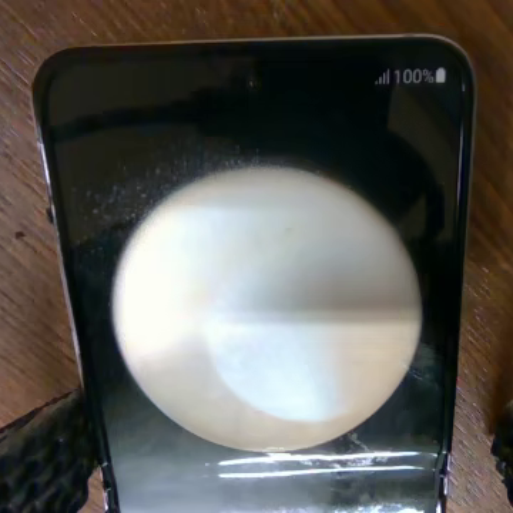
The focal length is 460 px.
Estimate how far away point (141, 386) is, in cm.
8.8
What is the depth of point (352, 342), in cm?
8.5
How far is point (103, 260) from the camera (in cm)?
8.2
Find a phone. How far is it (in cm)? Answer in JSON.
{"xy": [305, 130], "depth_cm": 7.7}
